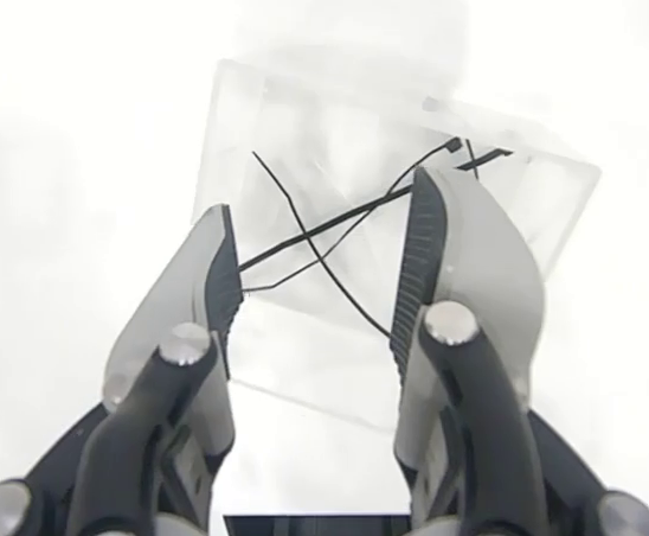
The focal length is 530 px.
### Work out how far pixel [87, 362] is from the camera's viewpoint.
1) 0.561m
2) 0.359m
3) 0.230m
3) 0.230m

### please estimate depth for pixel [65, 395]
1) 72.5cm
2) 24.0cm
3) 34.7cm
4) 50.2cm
2) 24.0cm

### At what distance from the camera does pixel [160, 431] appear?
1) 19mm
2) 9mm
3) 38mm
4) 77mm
4) 77mm

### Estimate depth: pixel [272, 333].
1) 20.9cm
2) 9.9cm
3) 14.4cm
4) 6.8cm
1) 20.9cm

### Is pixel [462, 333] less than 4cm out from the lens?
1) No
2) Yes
1) No

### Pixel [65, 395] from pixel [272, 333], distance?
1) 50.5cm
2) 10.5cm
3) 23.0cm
2) 10.5cm

